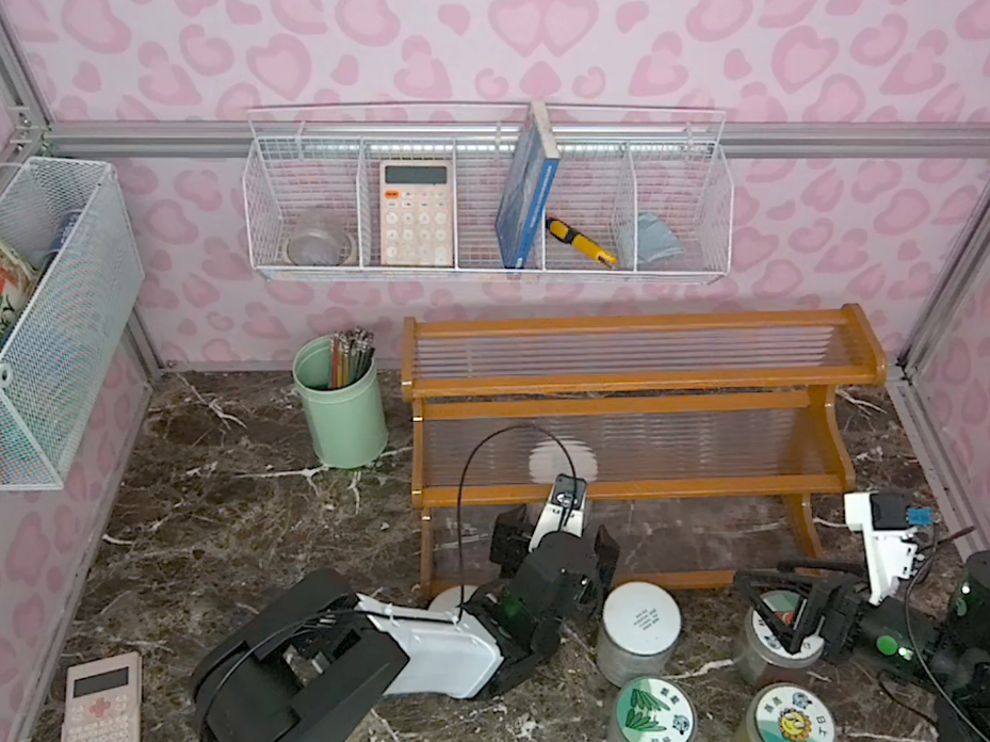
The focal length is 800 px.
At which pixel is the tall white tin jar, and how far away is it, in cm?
(642, 623), 85.0 cm
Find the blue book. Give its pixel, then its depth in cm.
(528, 197), 89.7 cm
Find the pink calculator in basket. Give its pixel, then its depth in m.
(417, 196), 0.956 m
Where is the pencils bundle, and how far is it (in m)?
(352, 350), 1.012 m
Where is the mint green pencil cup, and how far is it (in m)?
(347, 423), 1.076 m
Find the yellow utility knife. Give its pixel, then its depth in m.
(554, 226), 1.001 m
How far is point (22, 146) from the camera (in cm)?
92.2
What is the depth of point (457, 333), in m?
0.873
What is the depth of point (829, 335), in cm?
90.6
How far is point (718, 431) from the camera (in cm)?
115.5
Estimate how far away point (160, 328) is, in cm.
121.3
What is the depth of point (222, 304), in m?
1.185
